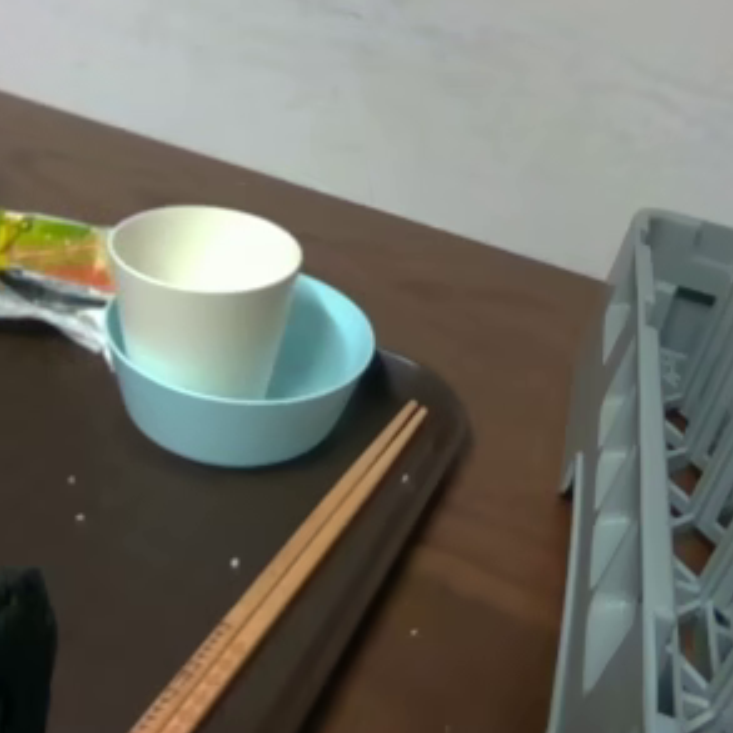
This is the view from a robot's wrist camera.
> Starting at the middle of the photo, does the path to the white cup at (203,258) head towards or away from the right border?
Away from
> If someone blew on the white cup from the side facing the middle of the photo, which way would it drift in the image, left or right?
Left
